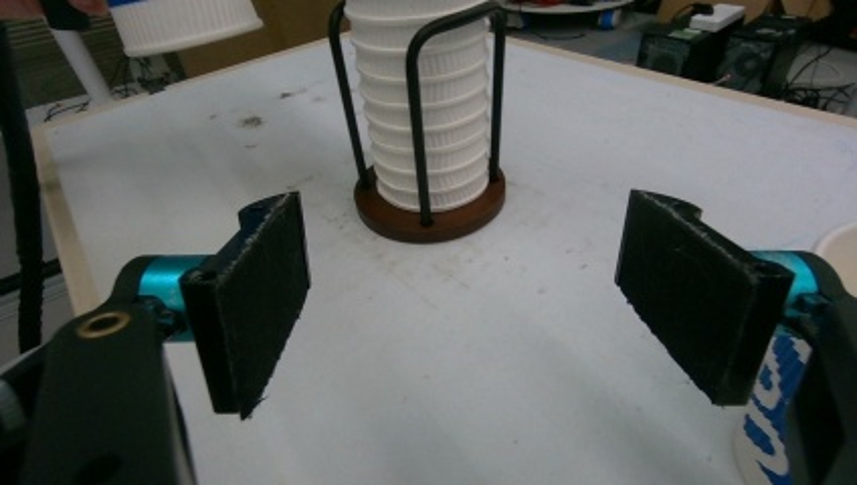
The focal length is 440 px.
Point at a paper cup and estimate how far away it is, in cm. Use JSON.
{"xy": [162, 25], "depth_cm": 22.4}
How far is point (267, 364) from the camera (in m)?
0.087
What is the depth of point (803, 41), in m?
1.478
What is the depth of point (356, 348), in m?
0.222
